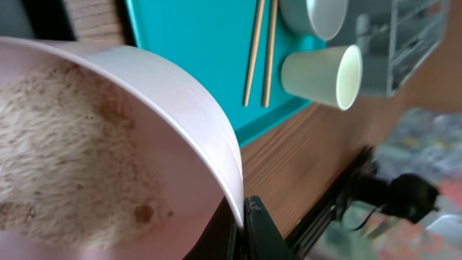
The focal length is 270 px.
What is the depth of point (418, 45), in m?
0.695
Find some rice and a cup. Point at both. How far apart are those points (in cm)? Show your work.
Rice: pixel (61, 170), depth: about 12.5 cm
Cup: pixel (320, 73), depth: about 31.2 cm
Difference in the image plane: about 19.2 cm
Depth difference = 31.2 - 12.5 = 18.7 cm
Distance = sqrt(difference in the image plane^2 + depth difference^2) = sqrt(19.2^2 + 18.7^2) = 26.8 cm
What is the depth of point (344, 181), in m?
0.586
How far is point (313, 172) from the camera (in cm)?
49.5
